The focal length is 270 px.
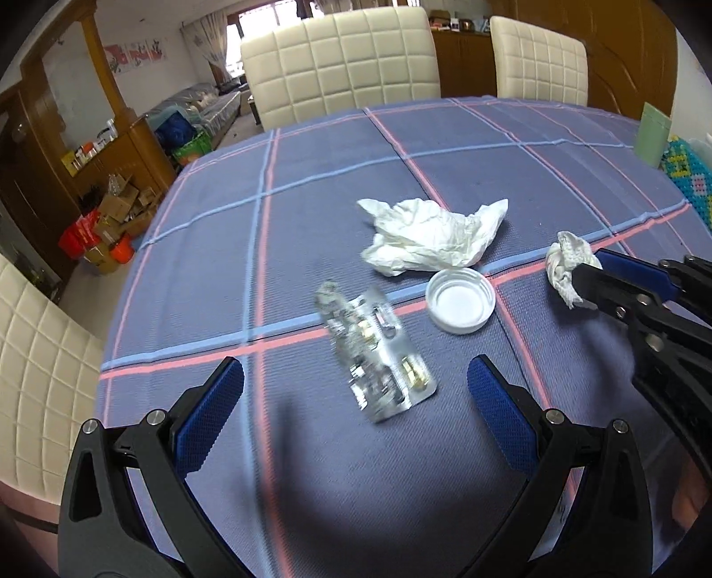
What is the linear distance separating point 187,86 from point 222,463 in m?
5.440

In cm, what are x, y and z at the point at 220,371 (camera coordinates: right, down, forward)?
(-5.2, 3.3, 9.4)

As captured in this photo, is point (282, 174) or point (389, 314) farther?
point (282, 174)

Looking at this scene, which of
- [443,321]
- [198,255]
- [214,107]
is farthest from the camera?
[214,107]

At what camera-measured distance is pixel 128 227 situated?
156.0 centimetres

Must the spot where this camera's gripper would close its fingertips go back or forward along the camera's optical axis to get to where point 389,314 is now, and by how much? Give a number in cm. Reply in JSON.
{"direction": "forward", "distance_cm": 2.0}

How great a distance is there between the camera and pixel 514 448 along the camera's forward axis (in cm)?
6.4

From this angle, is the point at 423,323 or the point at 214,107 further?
the point at 214,107

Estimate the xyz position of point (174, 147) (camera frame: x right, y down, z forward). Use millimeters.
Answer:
(-1603, -1233, 1824)

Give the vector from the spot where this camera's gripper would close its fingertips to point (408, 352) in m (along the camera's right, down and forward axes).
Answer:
(0.027, -0.001, 0.004)

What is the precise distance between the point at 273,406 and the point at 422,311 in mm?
100

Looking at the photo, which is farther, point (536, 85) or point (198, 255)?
point (536, 85)

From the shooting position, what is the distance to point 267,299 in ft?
0.587

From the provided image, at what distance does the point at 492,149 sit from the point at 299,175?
0.219m

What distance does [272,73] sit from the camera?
15.72 inches

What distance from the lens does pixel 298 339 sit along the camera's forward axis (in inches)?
6.18

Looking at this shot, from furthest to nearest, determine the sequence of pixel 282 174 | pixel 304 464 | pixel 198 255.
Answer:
pixel 282 174
pixel 198 255
pixel 304 464

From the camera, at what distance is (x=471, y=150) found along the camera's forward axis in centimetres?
25.7

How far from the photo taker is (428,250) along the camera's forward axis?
0.150 metres

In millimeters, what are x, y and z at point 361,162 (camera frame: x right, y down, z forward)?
(7, -127, 265)

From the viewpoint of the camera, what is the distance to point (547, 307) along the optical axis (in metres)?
0.140

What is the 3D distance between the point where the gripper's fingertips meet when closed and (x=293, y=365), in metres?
0.040

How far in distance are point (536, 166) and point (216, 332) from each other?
340 mm

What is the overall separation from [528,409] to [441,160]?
24.9 centimetres

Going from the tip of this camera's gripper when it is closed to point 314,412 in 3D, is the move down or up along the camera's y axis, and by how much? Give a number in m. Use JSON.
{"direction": "down", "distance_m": 0.030}

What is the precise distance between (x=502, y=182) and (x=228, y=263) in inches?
9.97

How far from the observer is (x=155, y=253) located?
244 millimetres
